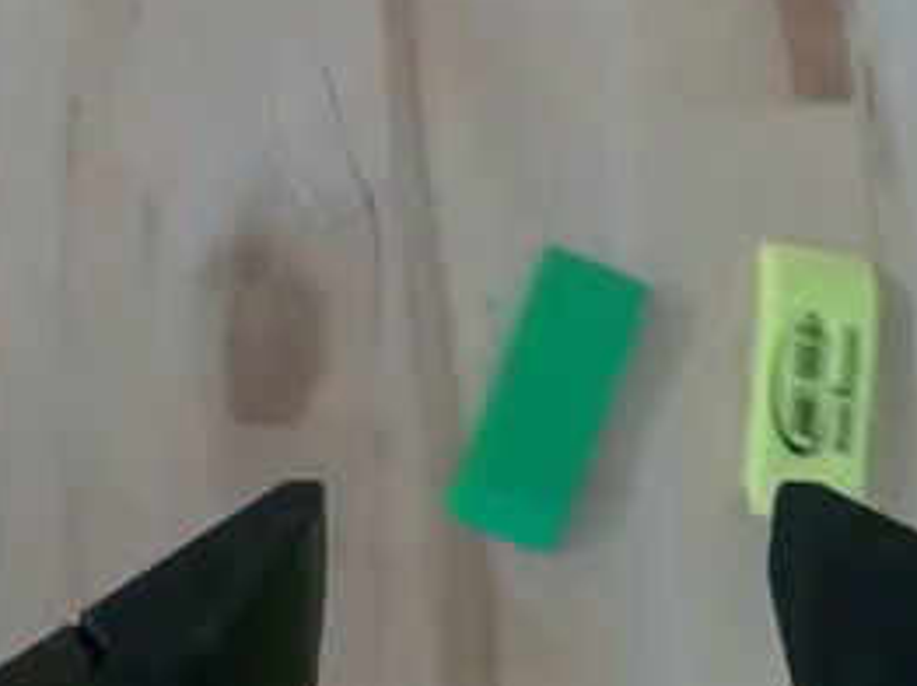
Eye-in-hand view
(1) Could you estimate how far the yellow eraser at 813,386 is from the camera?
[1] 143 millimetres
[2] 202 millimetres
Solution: 2
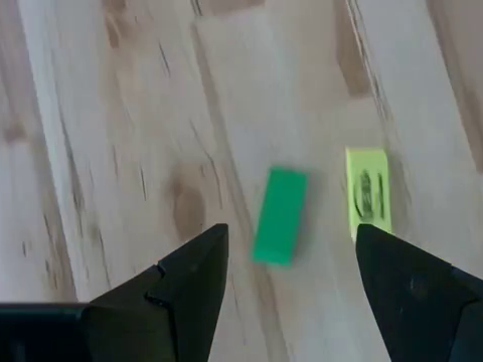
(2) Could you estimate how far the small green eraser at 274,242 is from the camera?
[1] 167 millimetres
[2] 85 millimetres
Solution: 1
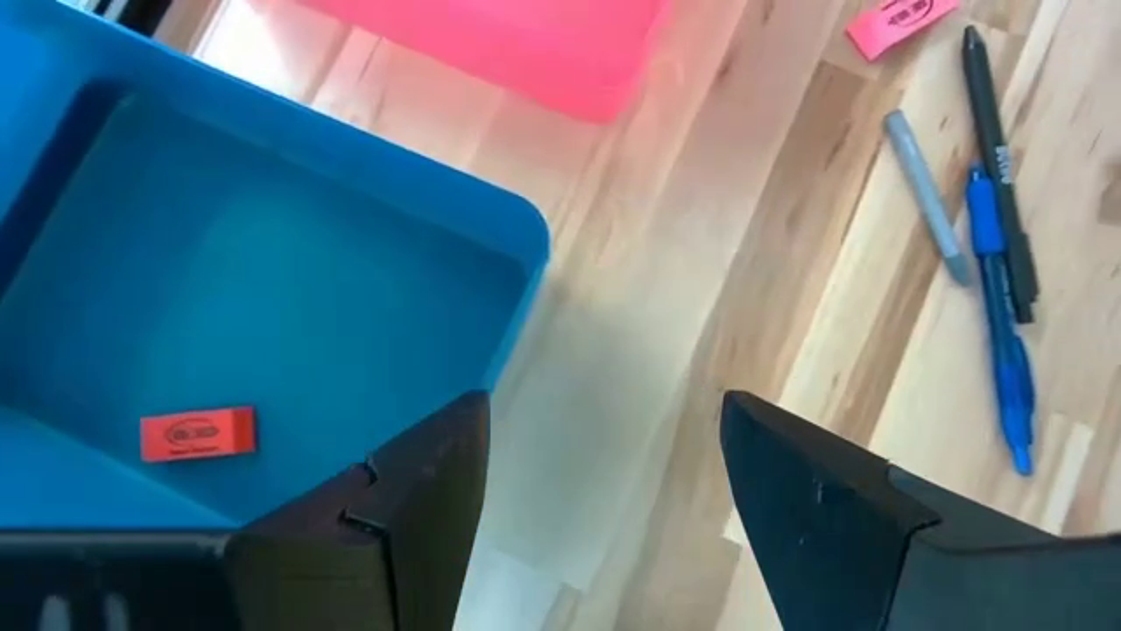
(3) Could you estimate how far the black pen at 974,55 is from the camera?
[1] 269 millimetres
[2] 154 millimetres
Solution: 1
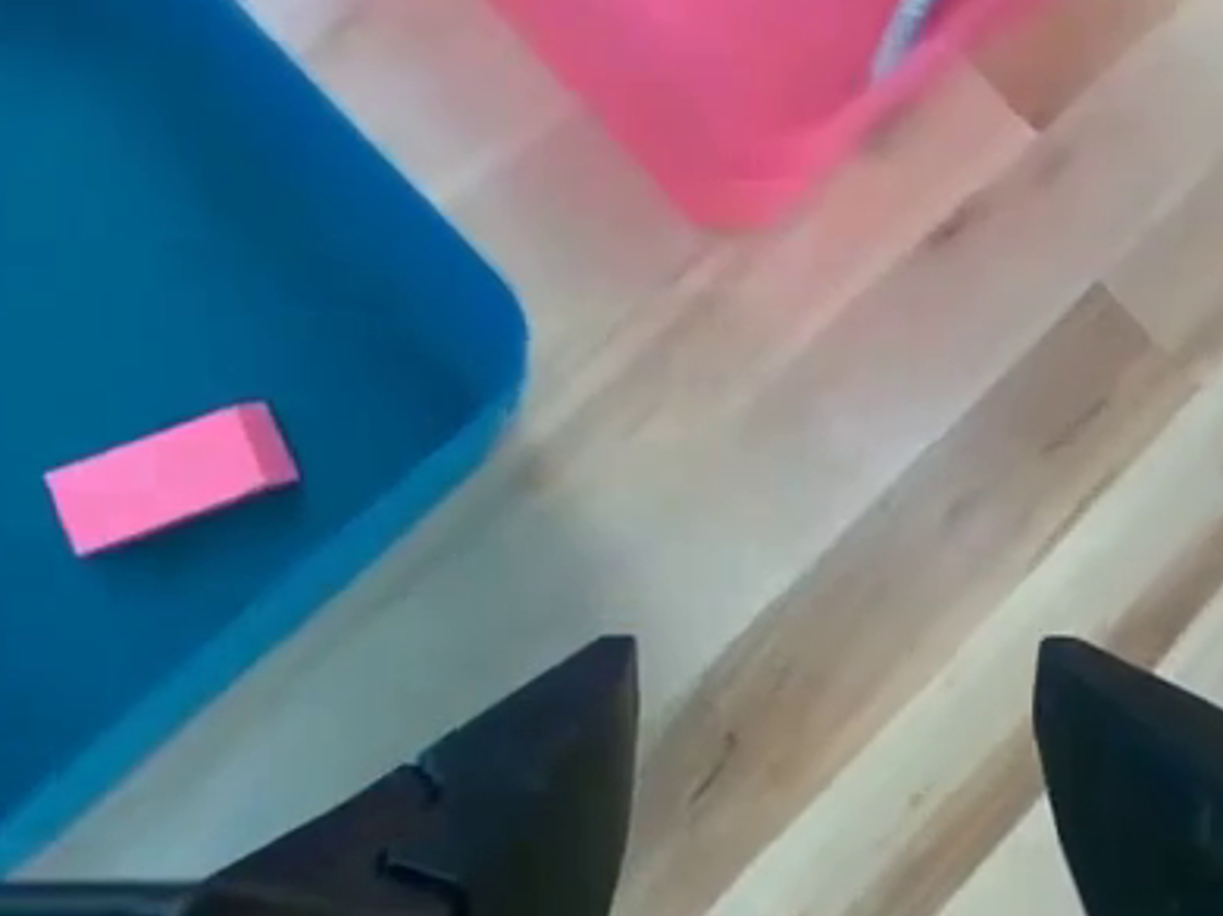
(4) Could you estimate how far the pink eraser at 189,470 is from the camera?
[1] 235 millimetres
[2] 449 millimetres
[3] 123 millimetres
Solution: 1
